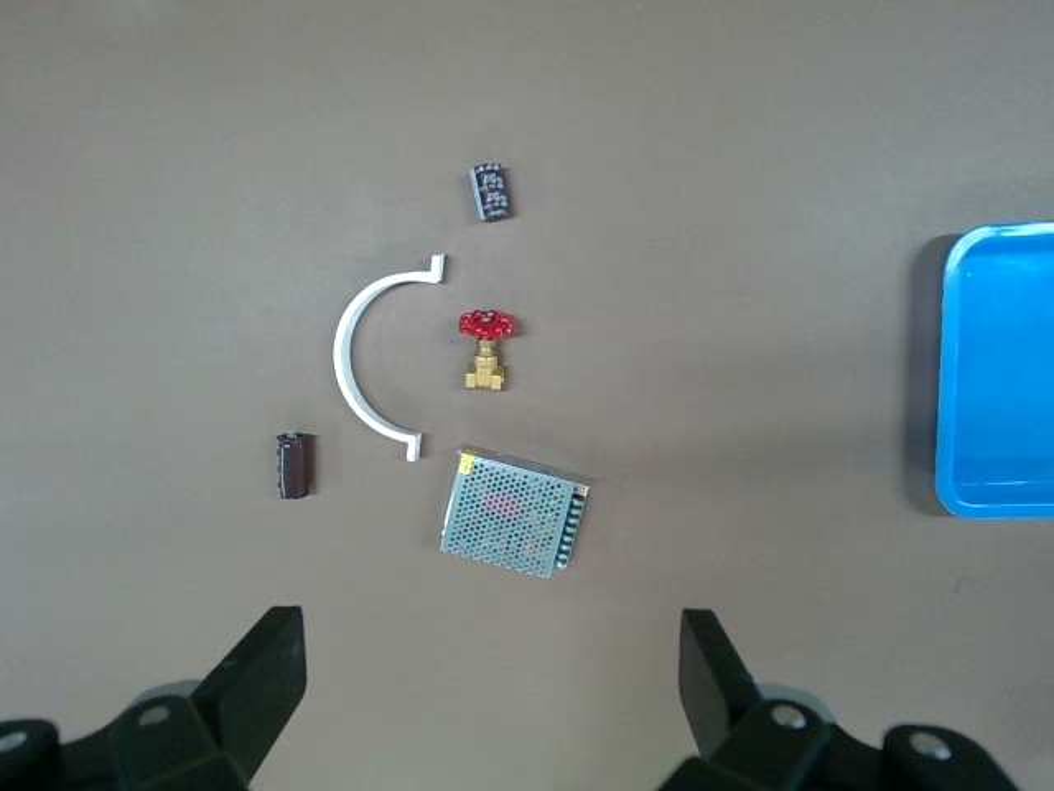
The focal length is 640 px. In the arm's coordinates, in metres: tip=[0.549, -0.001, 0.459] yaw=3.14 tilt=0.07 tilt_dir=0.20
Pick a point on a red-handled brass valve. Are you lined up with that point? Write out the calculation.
Red-handled brass valve: pixel (488, 325)
Going straight down, the gripper lands at: (553, 417)
Gap right in the picture ≈ -0.055 m
Gap up in the picture ≈ 0.090 m
Picture right, in the arm's axes = (cos(yaw), sin(yaw)) = (cos(3.14), sin(3.14)) = (-1.000, 0.002)
Picture up, in the arm's axes = (-sin(yaw), cos(yaw)) = (-0.002, -1.000)
Move = gap right · picture right + gap up · picture up = -0.055 · (-1.000, 0.002) + 0.090 · (-0.002, -1.000) = (0.055, -0.090) m
New position = tip + move = (0.549, -0.001) + (0.055, -0.090) = (0.604, -0.091) m
Length of the move = √(0.055² + (-0.090)²) = 0.105 m
Lined up (within 0.02 m)? 0.105 ≥ 0.02, so no
